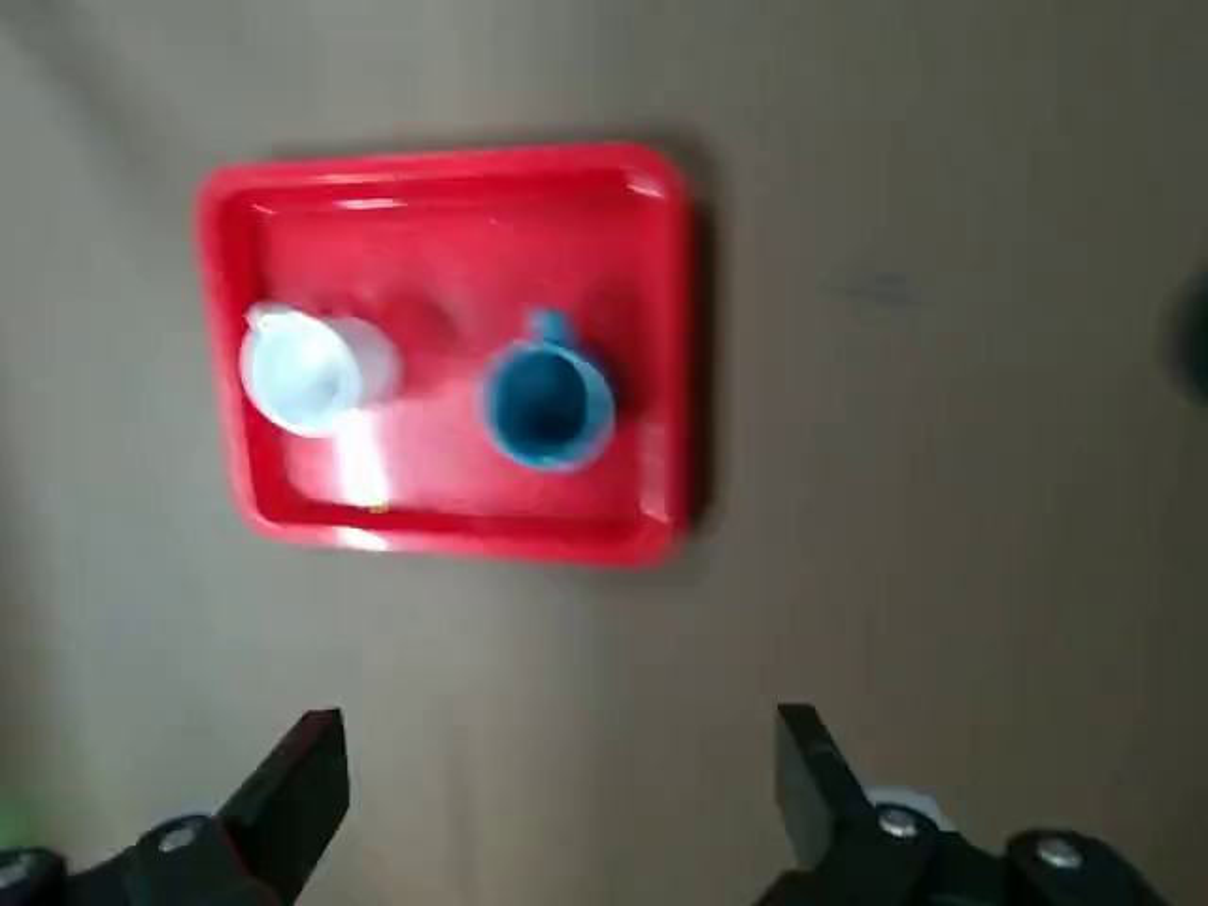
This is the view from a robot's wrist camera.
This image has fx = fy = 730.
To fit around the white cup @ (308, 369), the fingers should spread 0.099 meters.
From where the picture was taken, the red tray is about 0.490 meters away.
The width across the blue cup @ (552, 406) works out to 0.076 meters.
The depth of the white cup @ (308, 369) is 0.481 meters.
